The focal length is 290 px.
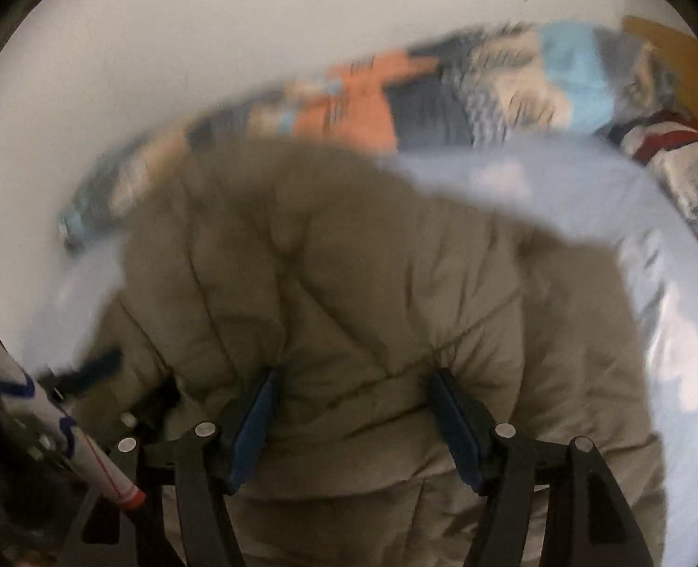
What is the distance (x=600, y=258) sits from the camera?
0.138m

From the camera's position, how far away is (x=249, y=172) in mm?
150

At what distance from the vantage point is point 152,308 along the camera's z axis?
12.0 centimetres

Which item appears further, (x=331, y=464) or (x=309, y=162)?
(x=309, y=162)

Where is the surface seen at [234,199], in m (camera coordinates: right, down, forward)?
(-0.062, -0.046, 0.142)

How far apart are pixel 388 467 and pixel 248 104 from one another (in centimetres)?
56.3

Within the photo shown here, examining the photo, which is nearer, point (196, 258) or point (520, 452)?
point (520, 452)

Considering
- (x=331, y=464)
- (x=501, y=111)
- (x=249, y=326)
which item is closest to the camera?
(x=331, y=464)

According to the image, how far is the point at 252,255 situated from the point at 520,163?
39.7cm

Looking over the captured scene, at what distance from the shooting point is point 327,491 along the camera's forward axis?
8.7cm

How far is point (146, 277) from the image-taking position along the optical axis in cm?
12.7

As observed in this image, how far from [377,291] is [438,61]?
1.732 feet

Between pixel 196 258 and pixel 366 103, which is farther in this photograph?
pixel 366 103

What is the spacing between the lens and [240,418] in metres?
0.077

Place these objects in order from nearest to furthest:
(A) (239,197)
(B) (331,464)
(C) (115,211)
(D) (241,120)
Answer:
1. (B) (331,464)
2. (A) (239,197)
3. (D) (241,120)
4. (C) (115,211)

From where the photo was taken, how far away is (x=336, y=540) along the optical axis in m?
0.080

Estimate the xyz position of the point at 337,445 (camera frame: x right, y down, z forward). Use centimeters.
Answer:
(-0.5, 6.1, 9.6)

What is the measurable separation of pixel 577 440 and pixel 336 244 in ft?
0.379

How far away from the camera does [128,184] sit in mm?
510

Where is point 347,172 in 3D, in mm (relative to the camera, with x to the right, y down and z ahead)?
(-1, -54, 132)

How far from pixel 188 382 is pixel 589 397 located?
19.1 cm

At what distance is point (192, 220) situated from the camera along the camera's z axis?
140mm
